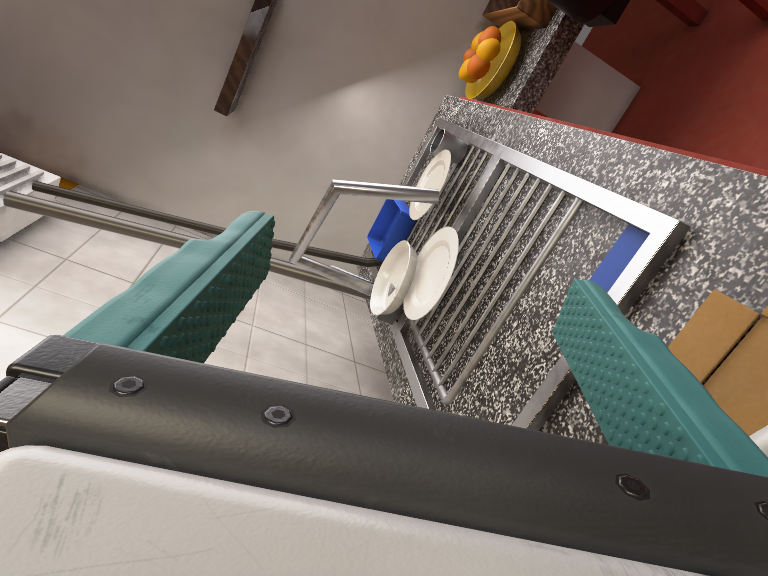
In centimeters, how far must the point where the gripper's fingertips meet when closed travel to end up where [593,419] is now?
54.3

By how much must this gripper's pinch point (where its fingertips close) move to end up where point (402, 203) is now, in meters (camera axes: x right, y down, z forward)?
(0.047, -0.267, 1.405)

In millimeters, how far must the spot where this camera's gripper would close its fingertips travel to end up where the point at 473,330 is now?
796

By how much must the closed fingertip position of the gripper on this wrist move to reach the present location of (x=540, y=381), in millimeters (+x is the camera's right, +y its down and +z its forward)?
(224, 146, 563)

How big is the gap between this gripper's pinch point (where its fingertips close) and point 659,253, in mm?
547

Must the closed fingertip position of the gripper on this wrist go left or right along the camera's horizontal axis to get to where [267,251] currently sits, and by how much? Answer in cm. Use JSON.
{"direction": "left", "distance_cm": 5.5}

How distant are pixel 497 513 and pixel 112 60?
89.60 inches

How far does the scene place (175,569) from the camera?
4.6cm

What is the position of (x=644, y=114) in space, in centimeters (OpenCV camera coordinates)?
(112.9, -75.2, 214.3)

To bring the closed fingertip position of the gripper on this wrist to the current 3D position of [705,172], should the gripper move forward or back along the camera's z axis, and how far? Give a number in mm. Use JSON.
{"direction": "forward", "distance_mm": 435}

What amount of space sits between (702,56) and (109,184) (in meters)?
2.457

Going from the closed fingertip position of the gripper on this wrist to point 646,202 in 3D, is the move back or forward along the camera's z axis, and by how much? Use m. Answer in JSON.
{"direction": "forward", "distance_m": 0.506}

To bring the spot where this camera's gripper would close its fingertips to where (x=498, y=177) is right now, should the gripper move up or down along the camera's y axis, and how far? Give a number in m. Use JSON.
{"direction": "up", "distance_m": 0.248}

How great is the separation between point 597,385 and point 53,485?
13.7 cm

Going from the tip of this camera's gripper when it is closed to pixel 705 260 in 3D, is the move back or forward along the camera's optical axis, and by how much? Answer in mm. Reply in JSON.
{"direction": "forward", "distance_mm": 389}

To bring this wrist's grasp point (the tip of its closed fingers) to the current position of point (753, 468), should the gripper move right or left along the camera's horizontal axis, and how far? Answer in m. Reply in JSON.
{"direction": "right", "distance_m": 0.059}

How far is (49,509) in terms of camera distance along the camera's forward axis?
1.91 inches

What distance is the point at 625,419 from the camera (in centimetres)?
12.9

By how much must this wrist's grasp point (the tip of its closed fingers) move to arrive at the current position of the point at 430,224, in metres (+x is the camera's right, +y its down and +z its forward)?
(0.117, -0.173, 1.199)

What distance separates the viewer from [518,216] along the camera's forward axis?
0.978m
